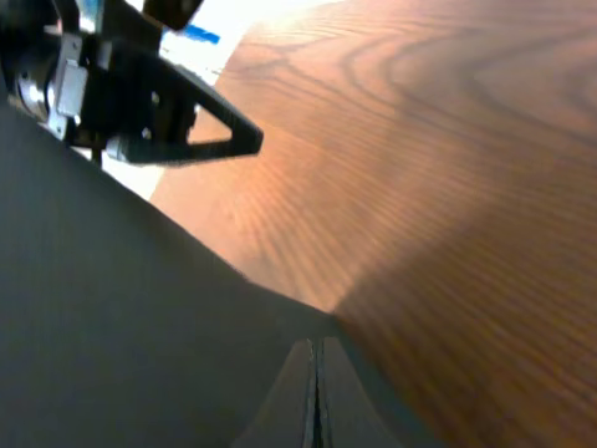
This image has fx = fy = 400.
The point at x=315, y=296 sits 14.3 in from the camera.
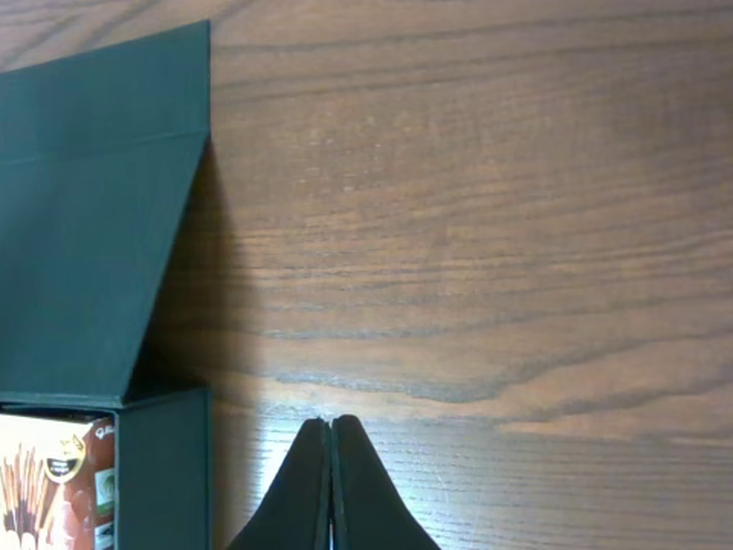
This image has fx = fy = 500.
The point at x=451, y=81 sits 11.1 in from the camera.
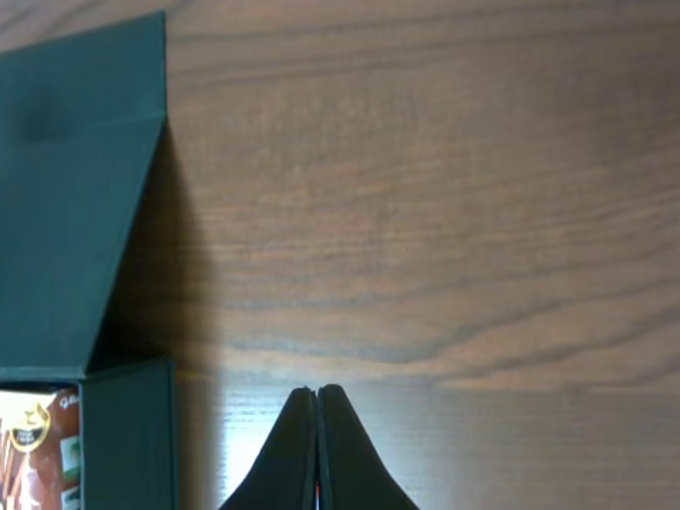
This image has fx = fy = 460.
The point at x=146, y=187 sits 12.4 in from the camera.
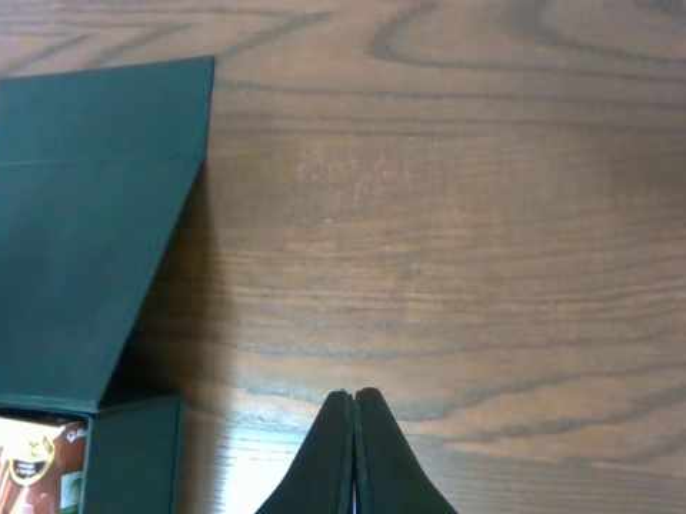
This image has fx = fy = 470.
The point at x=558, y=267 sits 10.5 in from the camera.
